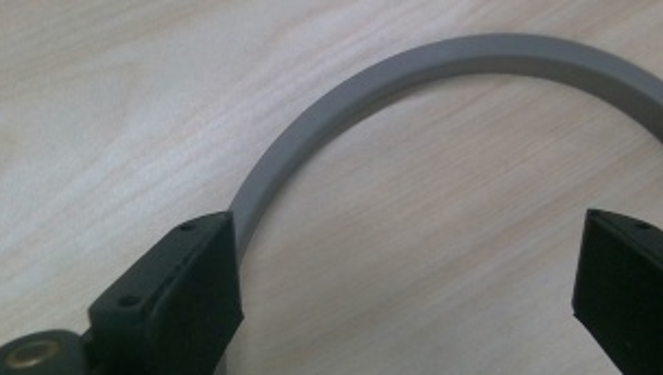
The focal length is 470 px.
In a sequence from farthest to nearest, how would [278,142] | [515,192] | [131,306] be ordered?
1. [515,192]
2. [278,142]
3. [131,306]

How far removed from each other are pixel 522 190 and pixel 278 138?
3.46 inches

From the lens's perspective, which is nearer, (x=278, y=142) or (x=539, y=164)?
(x=278, y=142)

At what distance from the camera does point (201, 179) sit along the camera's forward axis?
15.4cm

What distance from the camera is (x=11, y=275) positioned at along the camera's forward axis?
14.6 centimetres

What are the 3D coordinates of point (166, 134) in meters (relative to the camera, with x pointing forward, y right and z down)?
(0.154, -0.052, -0.017)

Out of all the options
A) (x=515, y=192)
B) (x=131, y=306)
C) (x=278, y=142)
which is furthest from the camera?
(x=515, y=192)

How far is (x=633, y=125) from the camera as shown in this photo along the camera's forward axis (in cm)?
17.2

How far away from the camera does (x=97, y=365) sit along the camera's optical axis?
2.60 inches

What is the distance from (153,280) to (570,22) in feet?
0.558

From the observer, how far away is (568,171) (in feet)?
0.550

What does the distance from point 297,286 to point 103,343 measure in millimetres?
93

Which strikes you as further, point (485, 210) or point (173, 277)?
point (485, 210)

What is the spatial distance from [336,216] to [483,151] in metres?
0.057

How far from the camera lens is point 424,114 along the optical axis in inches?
6.44

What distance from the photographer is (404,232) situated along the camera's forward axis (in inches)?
6.29

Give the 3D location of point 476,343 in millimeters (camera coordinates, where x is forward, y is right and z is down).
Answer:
(159, 51, 54)

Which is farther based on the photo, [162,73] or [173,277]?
[162,73]

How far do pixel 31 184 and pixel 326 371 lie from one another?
0.109 metres

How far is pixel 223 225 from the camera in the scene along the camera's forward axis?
0.091 m

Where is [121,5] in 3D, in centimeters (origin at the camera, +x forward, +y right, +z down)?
(15.6, -6.6, -5.7)

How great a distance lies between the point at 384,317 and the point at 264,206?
55mm

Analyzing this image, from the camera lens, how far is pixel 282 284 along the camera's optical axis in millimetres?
154
